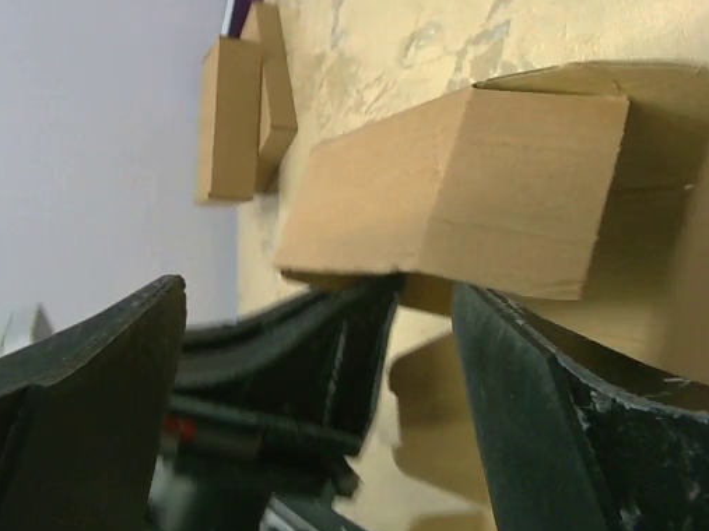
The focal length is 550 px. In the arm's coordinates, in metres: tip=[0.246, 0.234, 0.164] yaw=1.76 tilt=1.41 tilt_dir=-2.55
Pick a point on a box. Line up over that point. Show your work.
Box: at (476, 192)
Going straight down, the gripper lands at: (688, 308)
Error right in the picture: about 0.022 m (as if seen from straight overhead; perspective puts the point's pixel left of the landing spot)
Error up in the picture: about 0.025 m
Picture right, in the arm's axes = (cos(yaw), sin(yaw)) = (cos(1.76), sin(1.76)) = (-0.188, 0.982)
Picture up, in the arm's axes = (-sin(yaw), cos(yaw)) = (-0.982, -0.188)
Move = error right * picture right + error up * picture up = 0.022 * (-0.188, 0.982) + 0.025 * (-0.982, -0.188) = (-0.029, 0.017) m
Goal = tip + move = (0.246, 0.234) + (-0.029, 0.017) = (0.217, 0.251) m
Length of the move = sqrt((-0.029)^2 + 0.017^2) = 0.034 m
Lined up before the move (within 0.02 m)? 0.034 >= 0.02, so no
